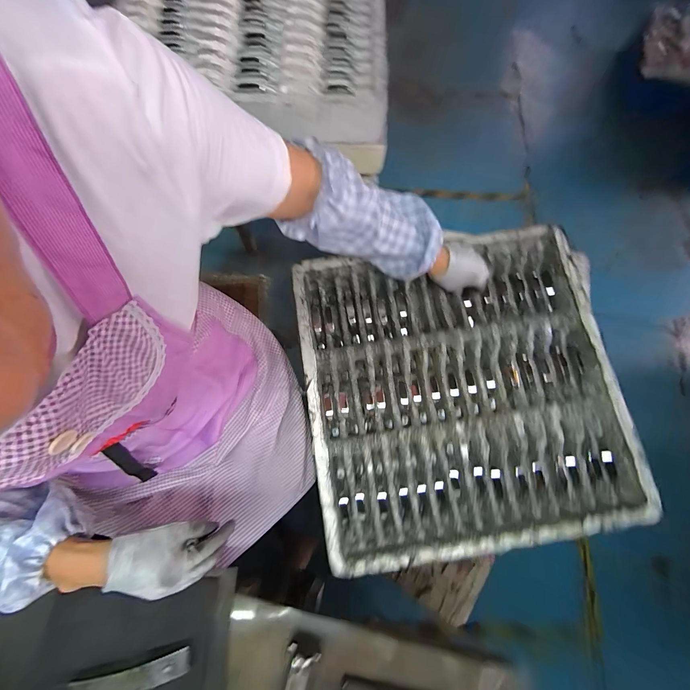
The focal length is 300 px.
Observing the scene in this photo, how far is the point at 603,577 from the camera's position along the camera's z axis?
103.6 centimetres

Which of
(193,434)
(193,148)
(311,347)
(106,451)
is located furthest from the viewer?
(311,347)

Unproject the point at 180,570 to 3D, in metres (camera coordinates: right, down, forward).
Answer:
(-0.187, 0.256, 0.340)

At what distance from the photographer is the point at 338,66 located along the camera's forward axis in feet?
2.04

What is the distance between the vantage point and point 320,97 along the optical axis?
0.59 meters

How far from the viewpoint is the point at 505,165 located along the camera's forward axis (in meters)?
1.96

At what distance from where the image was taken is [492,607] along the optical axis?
3.382 ft

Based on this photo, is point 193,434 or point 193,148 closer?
point 193,148

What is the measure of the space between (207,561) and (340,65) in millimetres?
900

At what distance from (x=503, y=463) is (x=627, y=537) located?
1.07m

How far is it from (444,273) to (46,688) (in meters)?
0.79

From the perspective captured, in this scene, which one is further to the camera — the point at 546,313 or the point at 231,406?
the point at 546,313

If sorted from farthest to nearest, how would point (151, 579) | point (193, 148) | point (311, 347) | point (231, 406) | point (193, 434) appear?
point (311, 347)
point (231, 406)
point (193, 434)
point (151, 579)
point (193, 148)

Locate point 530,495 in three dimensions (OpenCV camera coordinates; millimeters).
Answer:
(322, 260, 519)

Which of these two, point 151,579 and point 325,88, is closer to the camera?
point 151,579

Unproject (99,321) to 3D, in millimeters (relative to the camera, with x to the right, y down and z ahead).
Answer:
(-173, -17, 211)

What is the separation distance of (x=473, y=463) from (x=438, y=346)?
21.7 cm

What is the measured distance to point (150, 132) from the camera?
0.17 m

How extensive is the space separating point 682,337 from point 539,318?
144.7cm

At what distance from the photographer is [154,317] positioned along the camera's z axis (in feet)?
0.81

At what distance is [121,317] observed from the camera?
0.22 metres

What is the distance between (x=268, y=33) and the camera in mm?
648

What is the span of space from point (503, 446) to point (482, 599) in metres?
0.92
